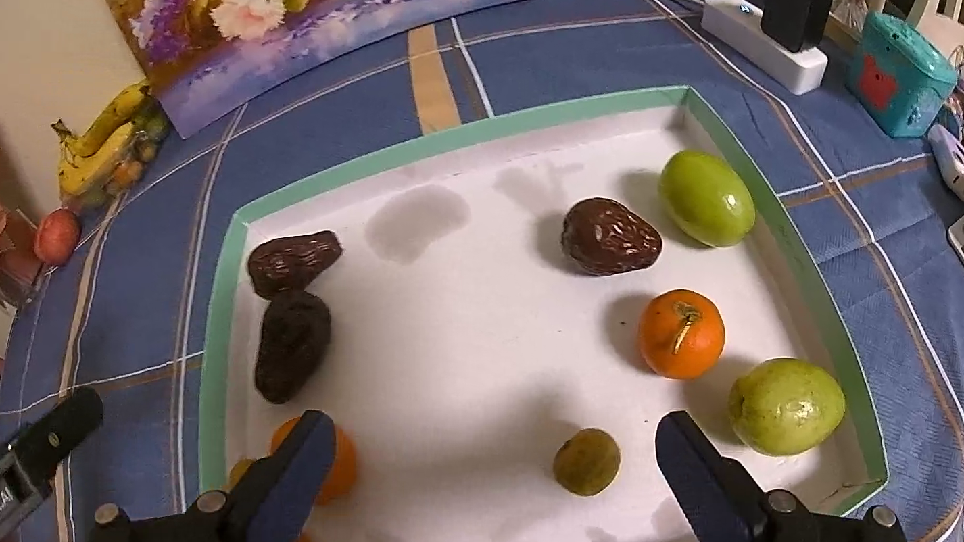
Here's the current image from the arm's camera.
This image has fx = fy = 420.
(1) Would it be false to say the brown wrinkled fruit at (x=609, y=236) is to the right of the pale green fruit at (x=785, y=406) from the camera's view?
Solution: yes
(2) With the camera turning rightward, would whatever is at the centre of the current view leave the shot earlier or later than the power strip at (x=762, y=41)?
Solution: earlier
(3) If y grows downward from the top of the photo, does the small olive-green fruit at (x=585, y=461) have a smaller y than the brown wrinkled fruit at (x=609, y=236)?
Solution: no
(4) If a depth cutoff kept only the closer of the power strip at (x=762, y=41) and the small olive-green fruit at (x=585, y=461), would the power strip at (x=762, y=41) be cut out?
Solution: yes
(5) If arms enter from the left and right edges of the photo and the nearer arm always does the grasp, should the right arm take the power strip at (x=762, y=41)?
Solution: yes
